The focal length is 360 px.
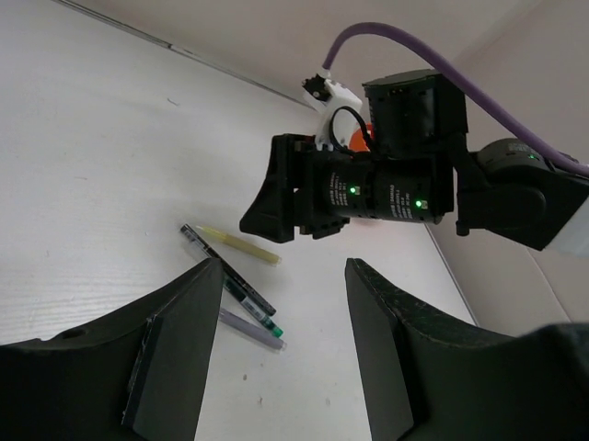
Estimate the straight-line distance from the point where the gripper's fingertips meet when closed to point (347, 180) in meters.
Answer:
0.181

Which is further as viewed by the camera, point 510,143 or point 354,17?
point 354,17

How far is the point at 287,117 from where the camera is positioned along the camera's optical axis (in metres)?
0.679

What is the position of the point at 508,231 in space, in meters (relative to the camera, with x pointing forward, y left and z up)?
(0.259, -0.153, -0.004)

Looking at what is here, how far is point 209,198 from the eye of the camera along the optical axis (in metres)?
0.442

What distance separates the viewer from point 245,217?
38.0 centimetres

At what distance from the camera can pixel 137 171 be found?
394 millimetres

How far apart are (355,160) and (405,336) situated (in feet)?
0.865

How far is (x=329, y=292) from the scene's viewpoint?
1.613 feet

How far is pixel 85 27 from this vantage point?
45.9 cm

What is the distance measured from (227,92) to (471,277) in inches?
25.56

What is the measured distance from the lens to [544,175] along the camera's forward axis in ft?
0.779

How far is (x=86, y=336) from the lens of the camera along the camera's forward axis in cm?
7.1

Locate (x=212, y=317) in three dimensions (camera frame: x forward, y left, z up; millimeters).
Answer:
(132, 31, -34)

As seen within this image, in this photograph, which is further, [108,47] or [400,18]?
[400,18]

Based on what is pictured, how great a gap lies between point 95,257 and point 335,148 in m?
0.241

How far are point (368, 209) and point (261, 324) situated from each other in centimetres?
17.9

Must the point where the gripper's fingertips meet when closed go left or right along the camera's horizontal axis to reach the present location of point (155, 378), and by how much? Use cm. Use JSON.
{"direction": "left", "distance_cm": 2.6}

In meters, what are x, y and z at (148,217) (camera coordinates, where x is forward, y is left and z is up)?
(0.373, 0.154, 0.009)

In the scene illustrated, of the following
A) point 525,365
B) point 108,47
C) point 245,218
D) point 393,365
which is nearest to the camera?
point 525,365

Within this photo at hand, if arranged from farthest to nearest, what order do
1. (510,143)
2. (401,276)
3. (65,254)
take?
(401,276) → (65,254) → (510,143)

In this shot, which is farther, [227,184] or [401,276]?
[401,276]

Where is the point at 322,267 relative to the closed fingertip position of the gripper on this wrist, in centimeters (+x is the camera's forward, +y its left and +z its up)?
(36.0, -4.2, -4.3)

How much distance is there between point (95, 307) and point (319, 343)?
0.817 feet

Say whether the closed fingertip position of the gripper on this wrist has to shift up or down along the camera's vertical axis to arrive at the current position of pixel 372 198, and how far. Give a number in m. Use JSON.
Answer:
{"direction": "up", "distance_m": 0.039}

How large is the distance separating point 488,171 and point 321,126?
0.148m

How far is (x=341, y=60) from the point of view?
0.719m
